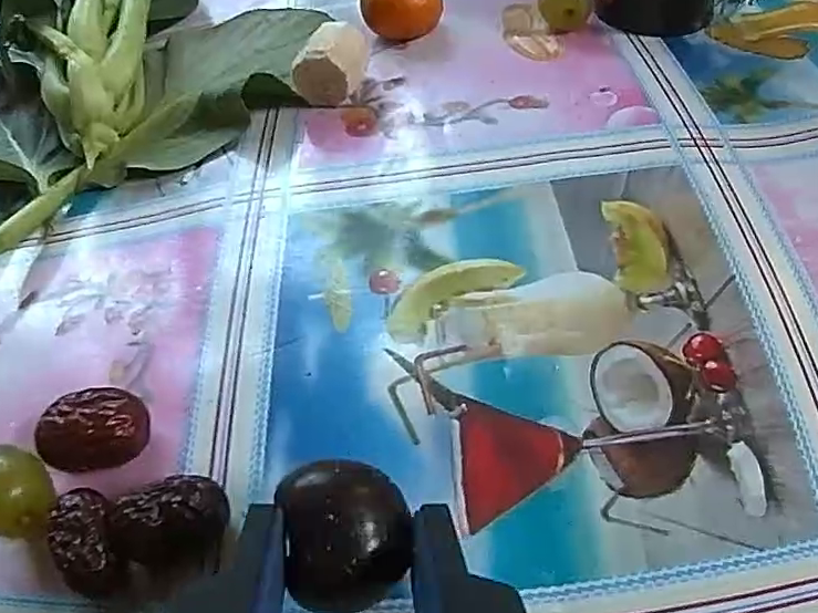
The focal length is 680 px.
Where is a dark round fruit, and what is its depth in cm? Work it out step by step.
Pixel: (348, 523)
Edge pixels: (336, 461), (356, 610)
Span in pixels = sqrt((356 - 336)^2 + (610 - 461)^2) = 150 px
Real span ≈ 2.6 cm
Distance from the camera = focal length * real span / span in pixels = 680 * 2.6 / 150 = 11.8 cm
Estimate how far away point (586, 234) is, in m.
0.172
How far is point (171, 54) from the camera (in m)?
0.283
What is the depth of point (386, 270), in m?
0.180
